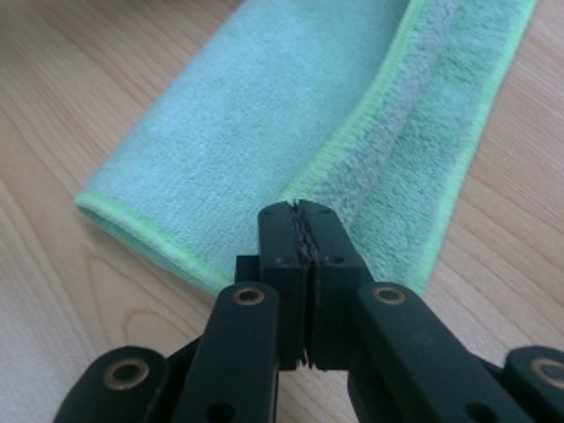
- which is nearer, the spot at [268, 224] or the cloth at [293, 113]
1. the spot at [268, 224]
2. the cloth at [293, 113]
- 1
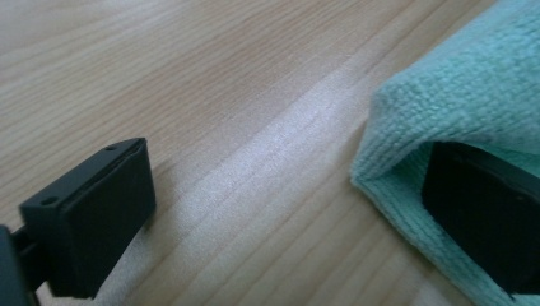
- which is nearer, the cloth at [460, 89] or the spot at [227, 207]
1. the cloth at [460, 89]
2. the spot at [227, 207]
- 1
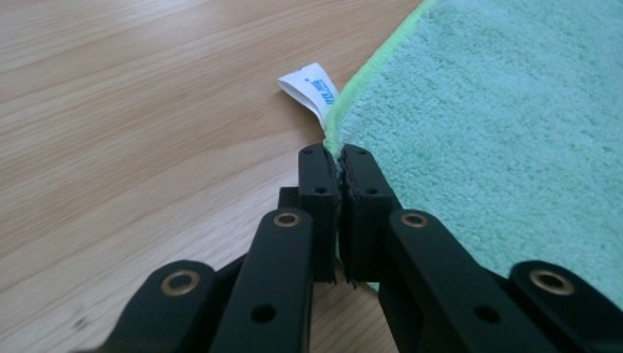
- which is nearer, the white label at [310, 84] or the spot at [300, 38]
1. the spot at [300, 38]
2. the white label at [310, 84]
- 2
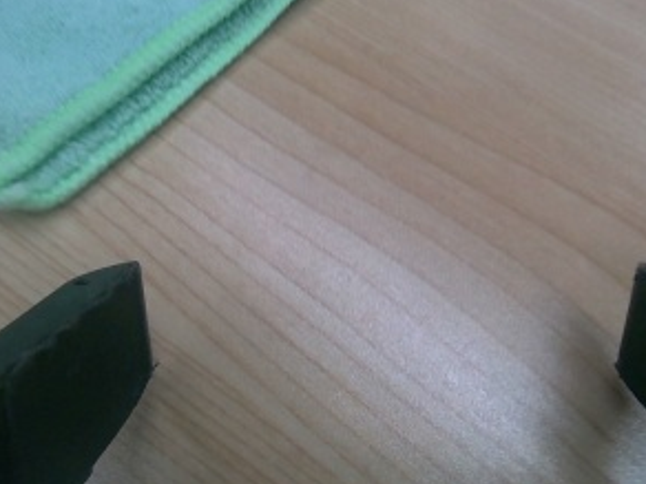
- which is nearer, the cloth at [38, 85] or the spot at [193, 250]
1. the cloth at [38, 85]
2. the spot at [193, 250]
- 2
